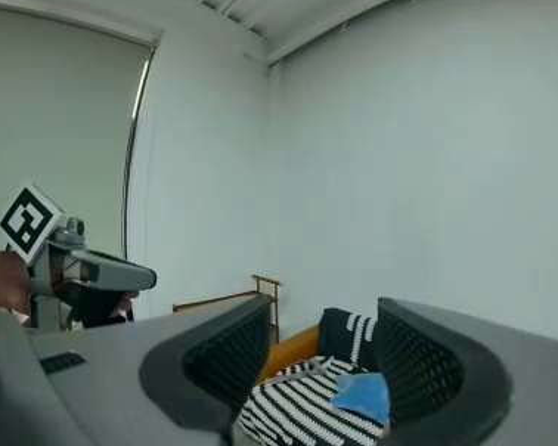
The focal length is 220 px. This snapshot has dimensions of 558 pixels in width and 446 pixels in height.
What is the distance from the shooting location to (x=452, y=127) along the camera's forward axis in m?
0.85

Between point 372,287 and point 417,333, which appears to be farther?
point 372,287

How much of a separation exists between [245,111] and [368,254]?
1.52 meters

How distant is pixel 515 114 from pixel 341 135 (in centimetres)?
104.7

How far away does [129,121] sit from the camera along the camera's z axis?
1.35m

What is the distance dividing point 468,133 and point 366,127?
61.7cm

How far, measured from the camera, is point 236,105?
5.740 ft

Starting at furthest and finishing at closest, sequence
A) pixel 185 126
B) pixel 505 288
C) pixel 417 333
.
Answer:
pixel 185 126, pixel 505 288, pixel 417 333

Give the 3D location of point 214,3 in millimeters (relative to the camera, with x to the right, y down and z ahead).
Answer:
(-661, -1833, 1412)

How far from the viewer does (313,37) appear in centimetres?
146.2

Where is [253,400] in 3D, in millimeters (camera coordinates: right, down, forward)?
(-167, 903, 1011)

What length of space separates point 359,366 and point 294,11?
104.88 inches

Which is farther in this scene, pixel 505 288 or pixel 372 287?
pixel 372 287

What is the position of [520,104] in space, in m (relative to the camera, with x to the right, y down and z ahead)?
(1.114, -0.548, 0.571)

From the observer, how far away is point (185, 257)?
1.53m

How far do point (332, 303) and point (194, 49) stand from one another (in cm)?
218.1

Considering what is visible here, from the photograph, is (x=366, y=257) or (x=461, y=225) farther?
(x=366, y=257)

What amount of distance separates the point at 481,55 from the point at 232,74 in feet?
6.05

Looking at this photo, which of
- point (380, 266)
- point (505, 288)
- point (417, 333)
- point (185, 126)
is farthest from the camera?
point (185, 126)

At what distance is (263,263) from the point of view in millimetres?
1938

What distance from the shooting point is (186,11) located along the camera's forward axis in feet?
4.46

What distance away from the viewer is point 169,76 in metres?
1.39

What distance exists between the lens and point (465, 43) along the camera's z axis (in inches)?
28.24
